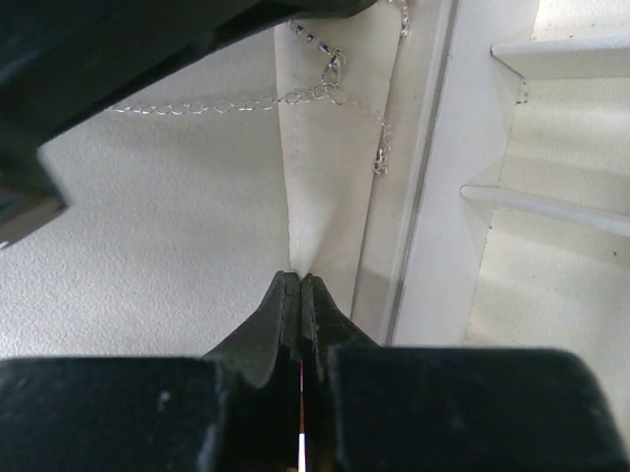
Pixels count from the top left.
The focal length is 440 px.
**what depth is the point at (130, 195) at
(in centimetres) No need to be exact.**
It's about 13cm away.

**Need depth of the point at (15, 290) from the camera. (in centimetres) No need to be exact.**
Around 12cm.

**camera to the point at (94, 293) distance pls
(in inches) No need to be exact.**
Close to 5in.

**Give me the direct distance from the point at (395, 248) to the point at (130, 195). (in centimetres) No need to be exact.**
Roughly 9cm in a straight line.

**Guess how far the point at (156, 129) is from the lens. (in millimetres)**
I'd estimate 126mm.

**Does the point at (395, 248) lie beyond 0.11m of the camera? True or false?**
true

